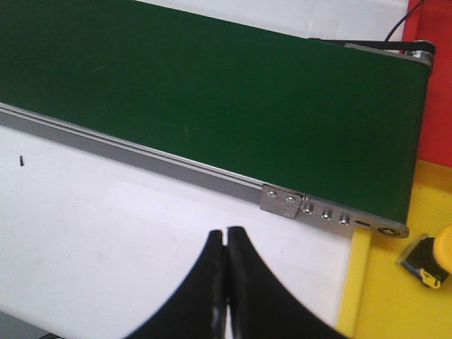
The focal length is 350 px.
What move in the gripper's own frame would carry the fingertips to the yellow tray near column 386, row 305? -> 136 millimeters right, then 151 millimeters down, then 142 millimeters forward
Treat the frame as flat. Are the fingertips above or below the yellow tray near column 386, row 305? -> above
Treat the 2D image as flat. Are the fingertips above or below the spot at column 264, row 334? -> above
